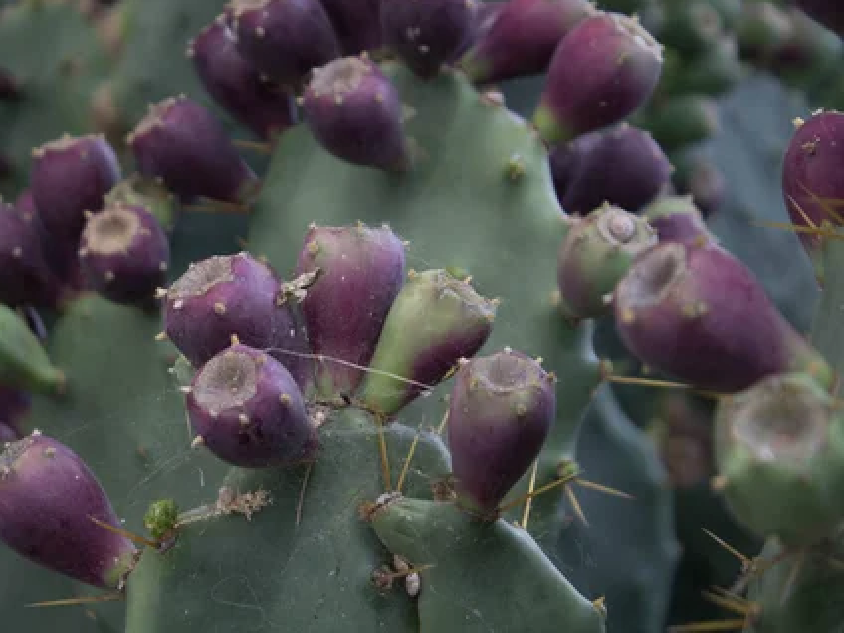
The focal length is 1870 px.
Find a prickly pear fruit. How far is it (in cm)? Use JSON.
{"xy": [705, 319], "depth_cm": 52.0}
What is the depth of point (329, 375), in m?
0.640
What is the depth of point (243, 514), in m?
0.618
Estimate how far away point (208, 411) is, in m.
0.586
